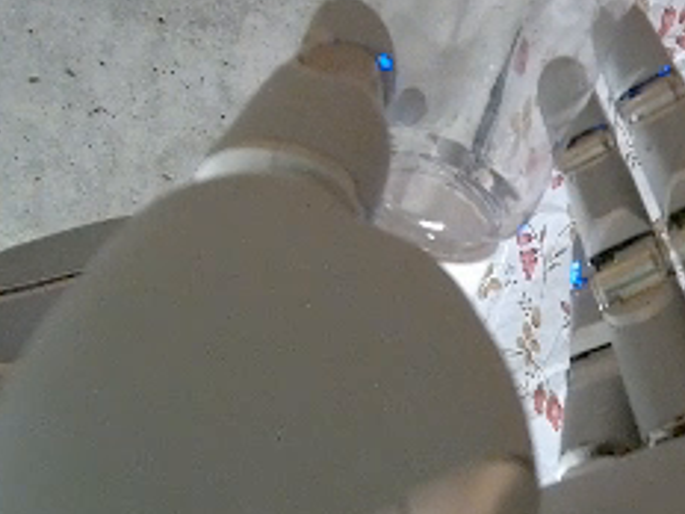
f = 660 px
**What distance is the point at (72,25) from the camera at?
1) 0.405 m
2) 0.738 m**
2

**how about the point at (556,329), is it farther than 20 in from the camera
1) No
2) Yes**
2

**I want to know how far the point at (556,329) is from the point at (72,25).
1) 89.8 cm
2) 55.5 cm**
2

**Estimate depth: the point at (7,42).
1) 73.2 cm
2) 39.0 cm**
1

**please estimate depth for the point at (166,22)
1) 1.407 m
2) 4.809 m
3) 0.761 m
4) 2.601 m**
3

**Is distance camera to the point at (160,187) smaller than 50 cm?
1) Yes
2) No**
2

